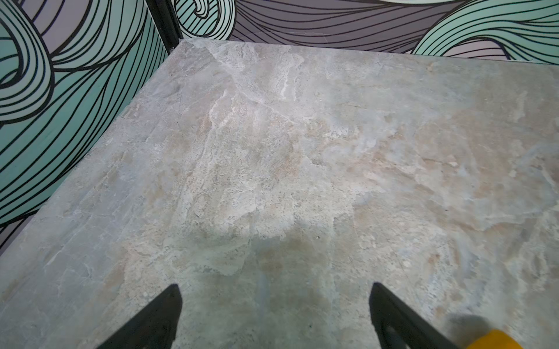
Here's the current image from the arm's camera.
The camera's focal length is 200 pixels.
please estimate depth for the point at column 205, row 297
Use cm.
14.3 cm

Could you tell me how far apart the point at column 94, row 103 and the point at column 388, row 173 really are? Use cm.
38.6 cm

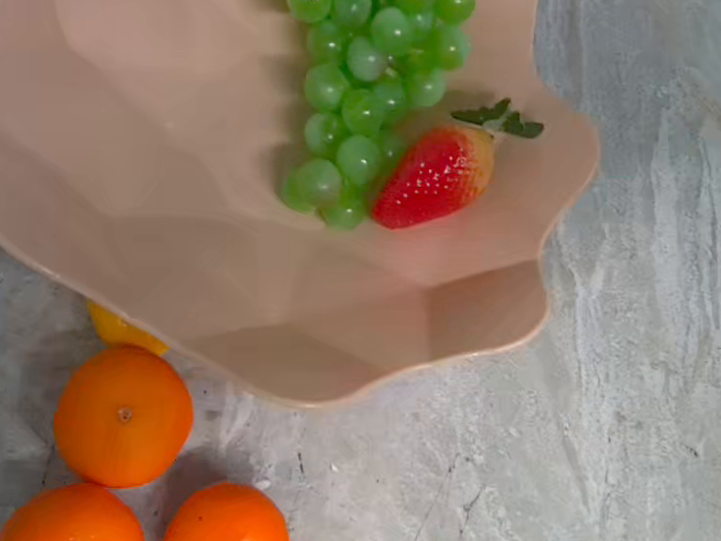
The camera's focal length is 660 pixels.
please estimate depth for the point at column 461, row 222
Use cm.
30.5 cm

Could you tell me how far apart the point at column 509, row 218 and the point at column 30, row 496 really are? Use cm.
20.9 cm

